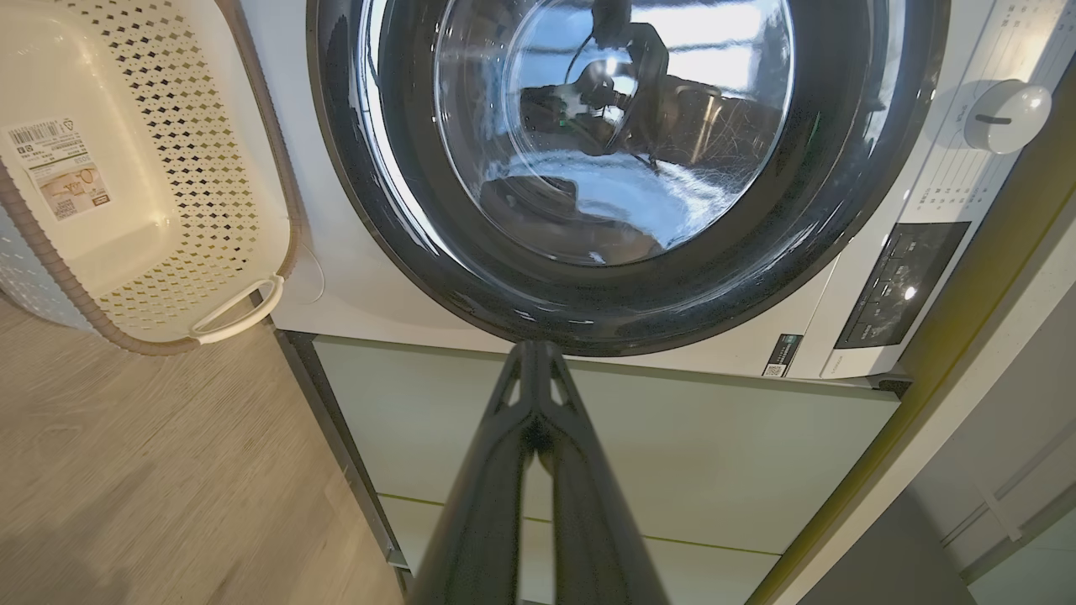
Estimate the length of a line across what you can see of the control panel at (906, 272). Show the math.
Actual size ~ 14.5 cm
Opposite edges: (866, 347), (933, 223)
Size in the image = sqrt((933 - 866)**2 + (347 - 223)**2) = 141 px
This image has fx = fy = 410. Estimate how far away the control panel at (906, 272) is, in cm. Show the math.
Distance from the camera = focal length * actual size / size in the image = 410 * 14.5 / 141 = 42.2 cm
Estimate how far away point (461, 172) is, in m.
0.408
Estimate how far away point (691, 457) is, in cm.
57.5
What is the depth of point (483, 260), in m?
0.425
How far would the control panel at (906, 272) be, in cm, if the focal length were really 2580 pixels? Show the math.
Distance from the camera = focal length * actual size / size in the image = 2580 * 14.5 / 141 = 265.3 cm
